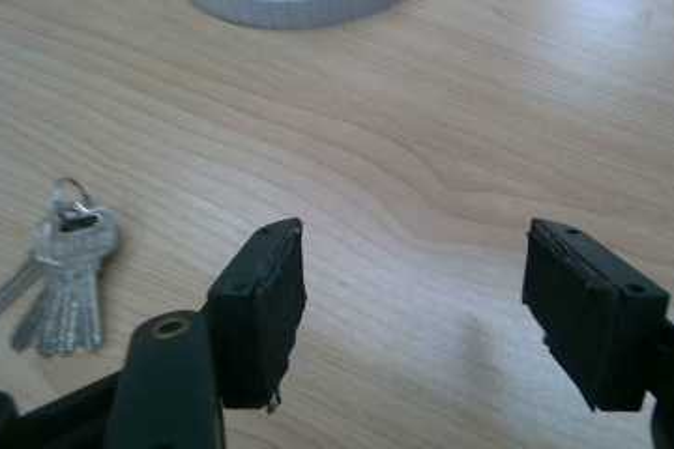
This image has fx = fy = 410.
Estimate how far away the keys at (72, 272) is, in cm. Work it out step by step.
Real size ≈ 5.3 cm
Opposite edges: (29, 345), (109, 212)
Size in the image = √((109 - 29)² + (345 - 212)²) = 155 px
Depth = focal length × real size / size in the image = 410 × 5.3 / 155 = 14.0 cm
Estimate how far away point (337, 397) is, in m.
0.130
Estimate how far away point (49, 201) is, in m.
0.168
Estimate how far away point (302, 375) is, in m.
0.134
